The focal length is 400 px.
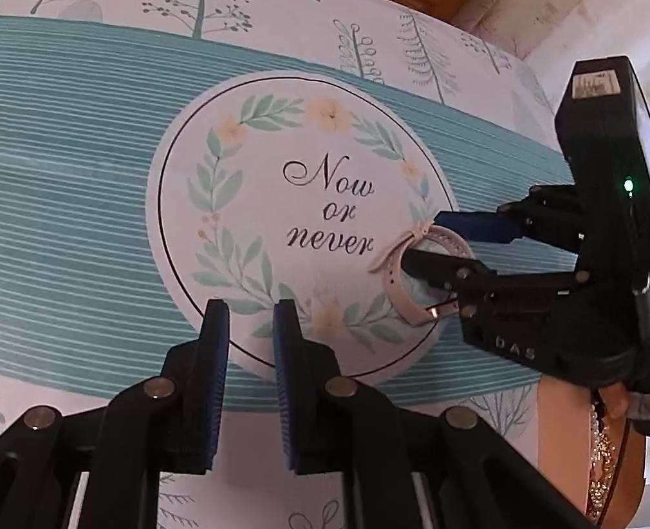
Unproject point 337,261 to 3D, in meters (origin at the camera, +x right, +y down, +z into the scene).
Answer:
(0.007, -0.002, 0.221)

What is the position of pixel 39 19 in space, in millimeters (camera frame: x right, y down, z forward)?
(-194, -166, 180)

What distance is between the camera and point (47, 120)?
6.68 inches

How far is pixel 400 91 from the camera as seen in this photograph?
0.293 metres

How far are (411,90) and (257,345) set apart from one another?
0.237 metres

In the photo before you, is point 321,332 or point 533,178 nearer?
point 321,332

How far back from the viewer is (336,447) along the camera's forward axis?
7.8 cm

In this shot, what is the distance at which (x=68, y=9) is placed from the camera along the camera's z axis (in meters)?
0.192

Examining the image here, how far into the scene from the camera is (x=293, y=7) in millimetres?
279

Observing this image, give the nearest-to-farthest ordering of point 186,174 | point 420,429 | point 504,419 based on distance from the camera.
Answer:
point 420,429 < point 186,174 < point 504,419

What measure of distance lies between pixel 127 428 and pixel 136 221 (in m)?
0.140

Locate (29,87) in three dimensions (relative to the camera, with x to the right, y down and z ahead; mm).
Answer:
(-173, -101, 168)

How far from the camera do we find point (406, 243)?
0.778 ft

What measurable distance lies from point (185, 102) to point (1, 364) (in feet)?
0.589

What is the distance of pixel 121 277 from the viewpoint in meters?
0.169

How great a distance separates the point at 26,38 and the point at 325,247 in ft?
0.794

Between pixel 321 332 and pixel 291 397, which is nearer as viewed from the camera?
pixel 291 397

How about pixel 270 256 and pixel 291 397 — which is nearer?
pixel 291 397

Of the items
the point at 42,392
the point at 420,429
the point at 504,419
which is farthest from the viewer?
the point at 504,419

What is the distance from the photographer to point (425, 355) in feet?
0.746

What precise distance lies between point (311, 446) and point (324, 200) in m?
0.170

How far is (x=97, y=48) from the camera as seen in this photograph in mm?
194

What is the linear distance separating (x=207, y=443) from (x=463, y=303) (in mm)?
141
